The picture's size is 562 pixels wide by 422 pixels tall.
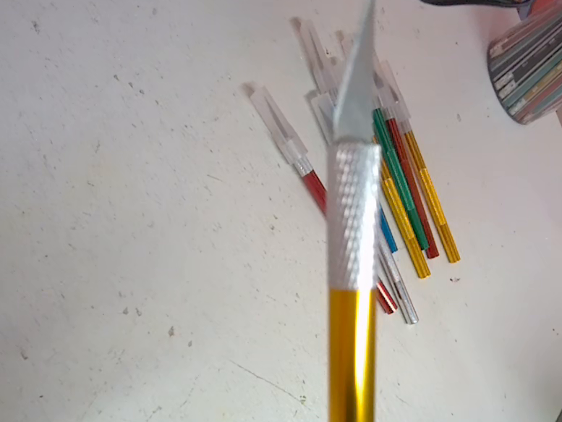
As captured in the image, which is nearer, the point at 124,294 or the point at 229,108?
the point at 124,294

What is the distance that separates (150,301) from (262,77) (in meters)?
0.137

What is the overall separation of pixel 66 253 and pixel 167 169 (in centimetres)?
5.7

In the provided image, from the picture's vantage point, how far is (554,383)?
37.5 centimetres

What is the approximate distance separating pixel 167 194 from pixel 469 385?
23.0cm

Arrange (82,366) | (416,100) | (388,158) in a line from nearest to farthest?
(82,366) → (388,158) → (416,100)

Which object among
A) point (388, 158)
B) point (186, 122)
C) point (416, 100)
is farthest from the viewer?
point (416, 100)

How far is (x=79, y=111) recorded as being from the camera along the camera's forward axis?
220 millimetres

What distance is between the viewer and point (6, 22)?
215 mm

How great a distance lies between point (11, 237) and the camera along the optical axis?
19.0cm

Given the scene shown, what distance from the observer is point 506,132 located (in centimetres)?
44.4

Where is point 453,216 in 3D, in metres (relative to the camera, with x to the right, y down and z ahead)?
(0.132, 0.005, 0.356)

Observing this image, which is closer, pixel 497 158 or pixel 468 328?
pixel 468 328

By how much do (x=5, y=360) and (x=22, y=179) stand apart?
6.3 centimetres

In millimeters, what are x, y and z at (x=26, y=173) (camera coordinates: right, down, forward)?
(-94, -11, 200)

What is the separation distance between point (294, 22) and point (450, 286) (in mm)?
192

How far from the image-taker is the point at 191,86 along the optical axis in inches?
10.07

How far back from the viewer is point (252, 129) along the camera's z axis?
270 millimetres

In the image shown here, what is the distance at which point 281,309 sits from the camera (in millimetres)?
245

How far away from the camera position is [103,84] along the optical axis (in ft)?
0.755

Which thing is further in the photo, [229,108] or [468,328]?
[468,328]

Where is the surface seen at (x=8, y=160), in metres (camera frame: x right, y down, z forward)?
(-0.099, -0.016, 0.198)

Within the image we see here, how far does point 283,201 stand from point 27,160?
11.8cm
